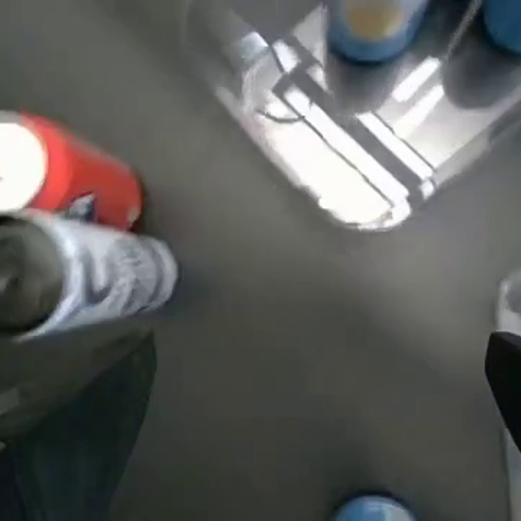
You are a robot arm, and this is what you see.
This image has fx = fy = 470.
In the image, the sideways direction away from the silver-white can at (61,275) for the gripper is right.
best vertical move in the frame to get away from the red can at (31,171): down
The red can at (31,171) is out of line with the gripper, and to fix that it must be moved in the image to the right.
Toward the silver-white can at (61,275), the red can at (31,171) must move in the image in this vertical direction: down.
